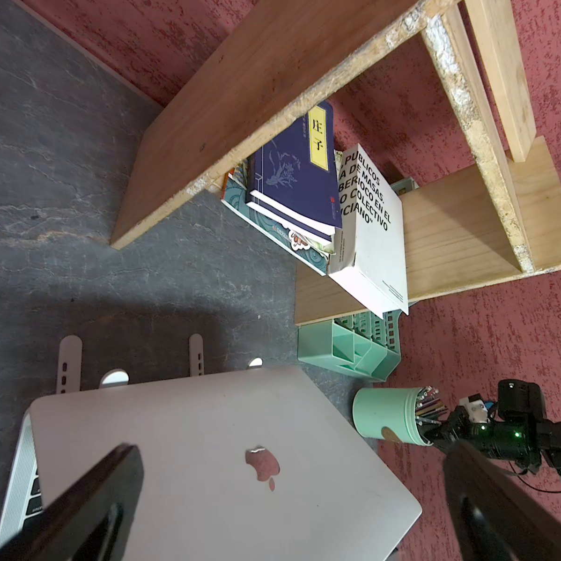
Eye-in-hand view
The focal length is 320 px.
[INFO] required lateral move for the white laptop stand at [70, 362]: left
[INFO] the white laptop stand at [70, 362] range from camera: 36 cm
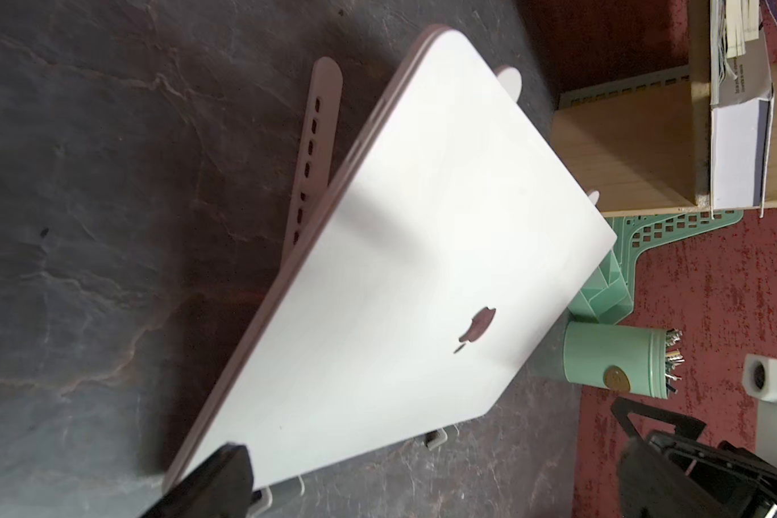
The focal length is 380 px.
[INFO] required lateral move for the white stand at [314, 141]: left
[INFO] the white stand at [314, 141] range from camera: 25 cm
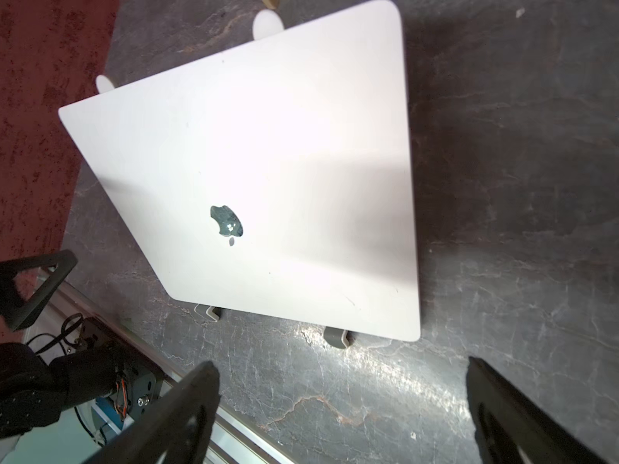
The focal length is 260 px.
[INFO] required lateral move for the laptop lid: left
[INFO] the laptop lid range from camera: 18 cm
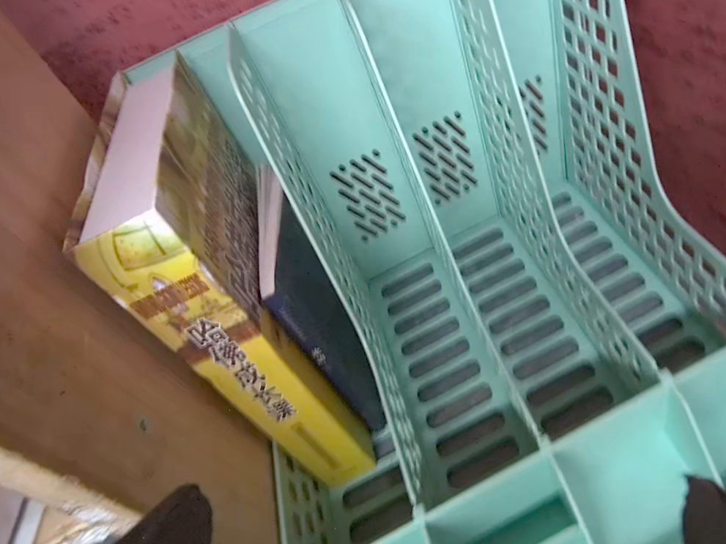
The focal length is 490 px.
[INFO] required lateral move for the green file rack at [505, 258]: right
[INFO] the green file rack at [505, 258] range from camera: 49 cm
